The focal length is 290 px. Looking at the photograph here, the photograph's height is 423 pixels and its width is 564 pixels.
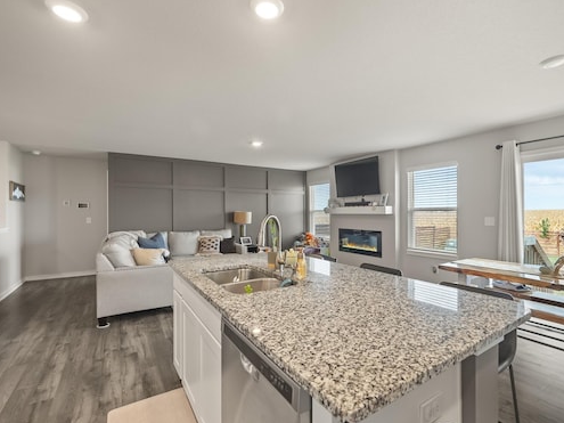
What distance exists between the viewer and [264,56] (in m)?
2.03

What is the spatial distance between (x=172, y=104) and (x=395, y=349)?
297cm

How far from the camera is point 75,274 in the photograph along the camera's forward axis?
19.9ft

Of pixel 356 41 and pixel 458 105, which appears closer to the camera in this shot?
pixel 356 41

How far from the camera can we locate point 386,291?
58.6 inches

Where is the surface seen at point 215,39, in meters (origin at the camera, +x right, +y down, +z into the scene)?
(-0.40, -1.08, 1.85)

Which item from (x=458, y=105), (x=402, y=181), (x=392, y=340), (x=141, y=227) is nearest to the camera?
(x=392, y=340)

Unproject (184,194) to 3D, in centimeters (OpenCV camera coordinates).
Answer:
(-202, -36, 621)

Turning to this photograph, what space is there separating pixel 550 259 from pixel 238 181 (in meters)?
5.63

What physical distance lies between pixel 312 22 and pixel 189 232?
5144 mm

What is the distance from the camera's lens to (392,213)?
492cm

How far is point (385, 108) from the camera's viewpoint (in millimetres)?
2949

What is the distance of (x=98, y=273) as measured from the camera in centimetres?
348

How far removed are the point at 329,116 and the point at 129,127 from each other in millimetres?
2539

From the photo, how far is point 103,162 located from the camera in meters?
6.31

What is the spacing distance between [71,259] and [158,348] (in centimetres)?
436

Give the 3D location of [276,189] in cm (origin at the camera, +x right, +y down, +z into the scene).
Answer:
(-10, -54, 720)

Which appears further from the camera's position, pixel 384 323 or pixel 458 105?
pixel 458 105

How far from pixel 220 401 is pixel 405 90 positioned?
2.65m

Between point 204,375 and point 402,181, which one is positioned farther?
point 402,181

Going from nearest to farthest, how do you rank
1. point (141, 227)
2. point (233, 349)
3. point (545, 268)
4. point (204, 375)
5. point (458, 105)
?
point (233, 349)
point (204, 375)
point (545, 268)
point (458, 105)
point (141, 227)

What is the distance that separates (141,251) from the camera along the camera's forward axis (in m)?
3.93

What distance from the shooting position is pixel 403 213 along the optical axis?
4.84 meters
